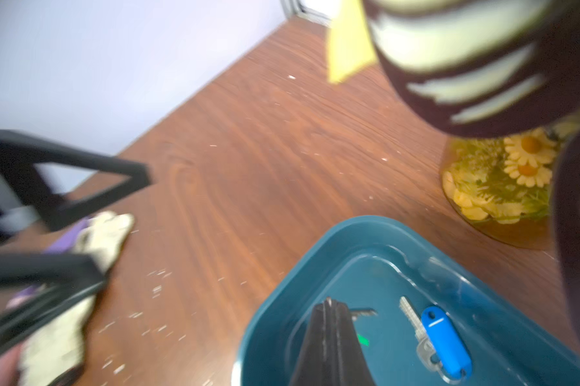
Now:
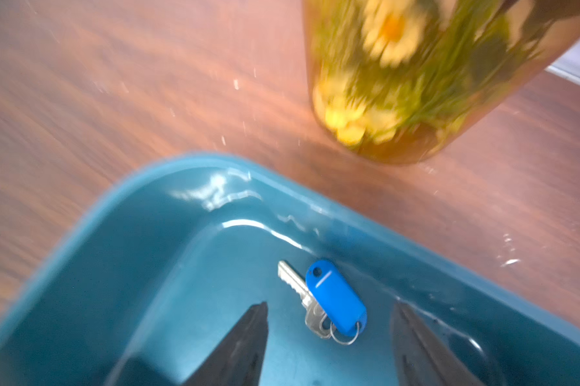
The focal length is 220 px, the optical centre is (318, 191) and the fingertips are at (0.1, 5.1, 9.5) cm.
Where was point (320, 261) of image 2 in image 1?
[434, 307]
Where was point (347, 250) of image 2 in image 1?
[460, 306]
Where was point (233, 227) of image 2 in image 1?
[371, 259]
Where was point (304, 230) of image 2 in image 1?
[426, 279]
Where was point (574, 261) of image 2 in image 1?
out of view
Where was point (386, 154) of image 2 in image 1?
[507, 235]
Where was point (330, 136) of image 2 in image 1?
[454, 209]
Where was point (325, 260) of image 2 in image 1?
[439, 308]
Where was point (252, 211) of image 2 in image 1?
[387, 252]
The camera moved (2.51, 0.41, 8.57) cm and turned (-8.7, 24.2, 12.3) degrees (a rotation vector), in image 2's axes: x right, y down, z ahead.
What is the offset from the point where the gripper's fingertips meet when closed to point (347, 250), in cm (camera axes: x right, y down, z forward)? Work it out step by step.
Match in image 1: (460, 306)
Lens distortion: small, but non-square pixels can throw off triangulation
Depth: about 13.9 cm
Right of the camera: about 1.9 cm
Down from the camera: about 3.5 cm
From the fingertips = (right, down, depth) - fingertips = (1.9, 3.5, 13.9) - (0.1, 5.1, 9.5) = (1.8, -1.6, 4.4) cm
Is that point where the fingertips would close? no
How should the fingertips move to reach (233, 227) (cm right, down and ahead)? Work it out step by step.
Match in image 1: (371, 259)
Lens distortion: small
Without the rotation = (371, 259) rotated by (8.7, -24.2, -12.3) degrees = (286, 220)
Disparity in x = 286 - 233 = 53 px
Pixels from centre = 286 - 318 = -32 px
Depth = (focal length * move right - pixels from centre * move ahead) / disparity = (220 * 2.51 - (-32) * 8.57) / 53 = (552.2 - (-274.24)) / 53 = 826.44 / 53 = 15.6 cm
Right of the camera: about -6.1 cm
Down from the camera: about 2.4 cm
From the fingertips = (right, down, depth) - fingertips = (-6.1, 2.4, 15.6) - (0.1, 5.1, 9.5) = (-6.2, -2.7, 6.1) cm
Is that point where the fingertips would close? no
